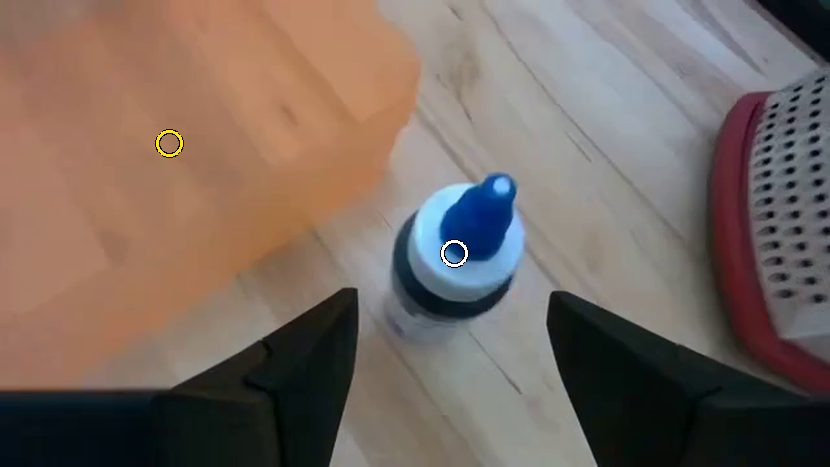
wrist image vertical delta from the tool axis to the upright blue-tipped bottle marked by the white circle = up: 0.017 m
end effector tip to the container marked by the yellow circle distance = 0.171 m
